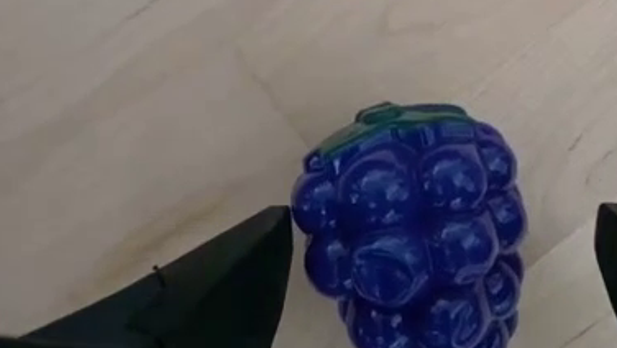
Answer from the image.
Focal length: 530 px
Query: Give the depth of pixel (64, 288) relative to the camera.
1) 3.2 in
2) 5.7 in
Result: 2
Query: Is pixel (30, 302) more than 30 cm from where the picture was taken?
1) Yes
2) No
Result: 2
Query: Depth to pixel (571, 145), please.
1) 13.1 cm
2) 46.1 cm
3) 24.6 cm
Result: 1
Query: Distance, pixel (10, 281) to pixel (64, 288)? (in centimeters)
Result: 1.4 cm
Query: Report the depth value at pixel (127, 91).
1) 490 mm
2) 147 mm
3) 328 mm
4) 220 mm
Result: 2
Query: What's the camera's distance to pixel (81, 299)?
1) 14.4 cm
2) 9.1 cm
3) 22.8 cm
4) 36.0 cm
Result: 1
